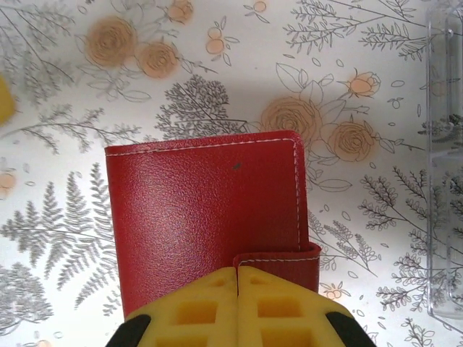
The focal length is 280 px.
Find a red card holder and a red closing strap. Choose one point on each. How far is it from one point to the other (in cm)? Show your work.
Red card holder: at (205, 205), depth ≈ 10.2 cm
Red closing strap: at (294, 267), depth ≈ 9.7 cm
Difference across the image ≈ 3.8 cm
Depth difference = 10.2 - 9.7 = 0.5 cm
Total distance = √(difference across the image² + depth difference²) = √(3.8² + 0.5²) = 3.8 cm
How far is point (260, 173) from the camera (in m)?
0.100
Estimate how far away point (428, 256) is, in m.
0.173
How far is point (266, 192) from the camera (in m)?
0.101
